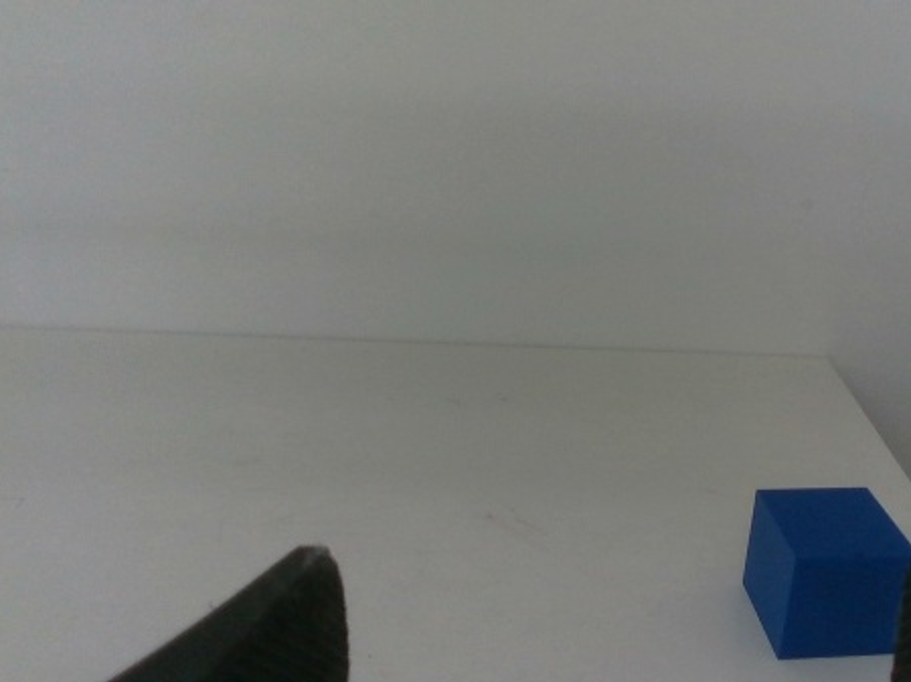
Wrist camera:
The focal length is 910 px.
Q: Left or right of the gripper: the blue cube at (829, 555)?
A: right
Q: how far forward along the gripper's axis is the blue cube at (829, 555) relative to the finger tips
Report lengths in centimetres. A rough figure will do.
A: 21
